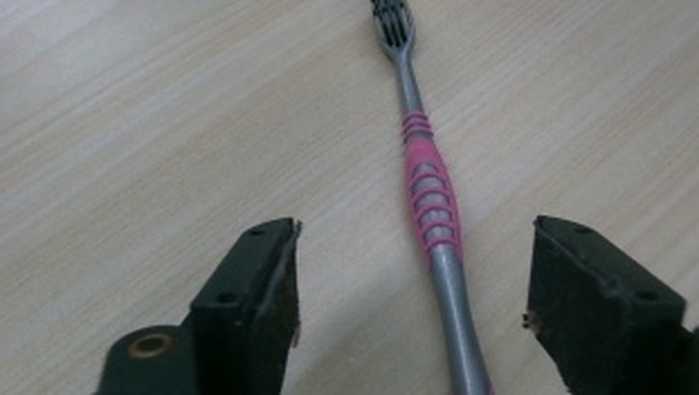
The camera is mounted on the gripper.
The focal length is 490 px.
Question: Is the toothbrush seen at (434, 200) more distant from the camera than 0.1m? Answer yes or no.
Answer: Yes.

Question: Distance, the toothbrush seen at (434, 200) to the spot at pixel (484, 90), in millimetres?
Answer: Estimated: 51mm.

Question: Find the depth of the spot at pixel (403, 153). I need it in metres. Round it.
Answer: I'd estimate 0.15m.

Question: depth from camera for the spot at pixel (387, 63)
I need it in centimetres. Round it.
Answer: About 17cm from the camera.

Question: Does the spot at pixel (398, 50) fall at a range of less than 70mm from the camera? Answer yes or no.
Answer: No.

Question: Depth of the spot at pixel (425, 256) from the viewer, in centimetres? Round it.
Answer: The depth is 13cm.

